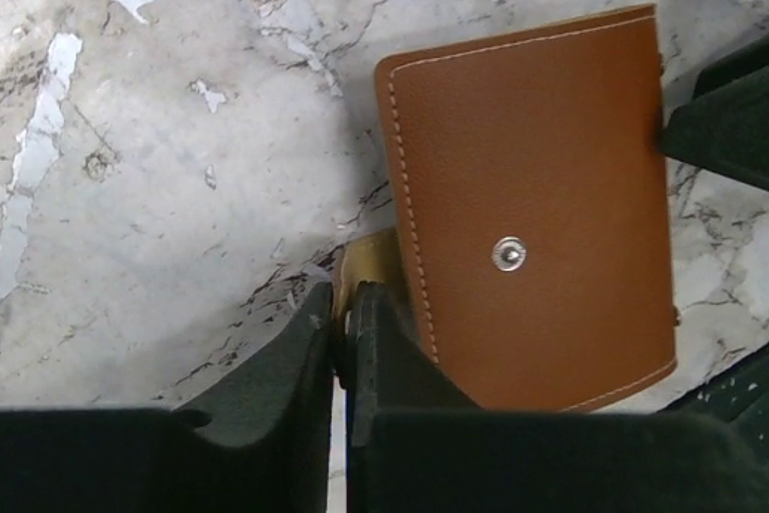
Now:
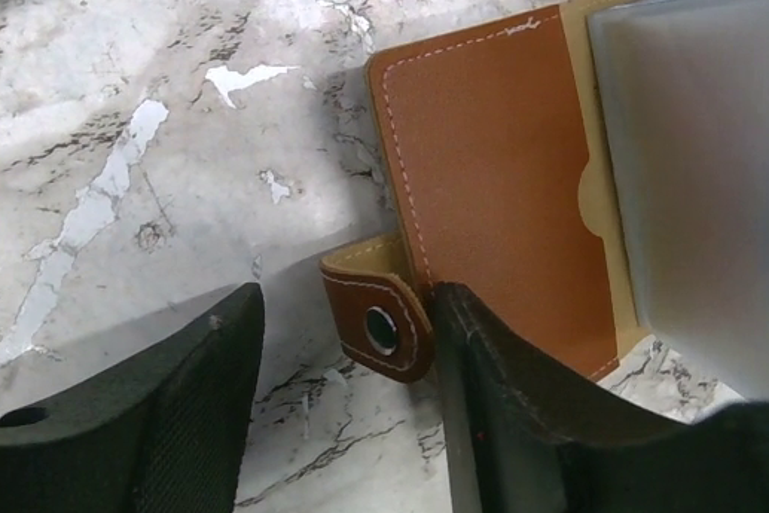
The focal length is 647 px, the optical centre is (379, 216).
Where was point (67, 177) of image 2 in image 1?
[3, 124]
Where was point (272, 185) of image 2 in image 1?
[206, 94]
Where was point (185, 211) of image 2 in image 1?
[124, 136]
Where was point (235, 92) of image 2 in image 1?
[144, 8]
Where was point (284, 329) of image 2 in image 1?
[252, 230]
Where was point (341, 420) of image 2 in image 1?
hidden
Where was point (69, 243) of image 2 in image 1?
[23, 185]
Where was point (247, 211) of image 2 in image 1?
[187, 125]
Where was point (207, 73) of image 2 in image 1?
out of view
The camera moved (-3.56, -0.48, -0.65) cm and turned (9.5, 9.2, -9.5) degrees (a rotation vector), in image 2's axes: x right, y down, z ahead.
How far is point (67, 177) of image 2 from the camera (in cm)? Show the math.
Match in image 1: (3, 124)
Lens distortion: small
Corrected for the turn = (3, 124) rotated by (-9.5, -9.2, 9.5) degrees = (-128, 152)
Disparity in x = -128 - 67 = -195 px
Pixels from centre = -128 - 379 = -507 px
Depth = (focal length × move right - pixels from centre × move ahead) / disparity = (647 × (-3.56) - (-507) × (-0.65)) / (-195) = (-2303.32 - 329.55) / (-195) = -2632.87 / (-195) = 13.5 cm
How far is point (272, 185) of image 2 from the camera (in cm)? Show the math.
Match in image 1: (206, 94)
Lens distortion: small
Corrected for the turn = (206, 94) rotated by (-9.5, -9.2, 9.5) degrees = (109, 162)
Disparity in x = 109 - 272 = -163 px
Pixels from centre = 109 - 379 = -270 px
Depth = (focal length × move right - pixels from centre × move ahead) / disparity = (647 × (-3.56) - (-270) × (-0.65)) / (-163) = (-2303.32 - 175.5) / (-163) = -2478.82 / (-163) = 15.2 cm
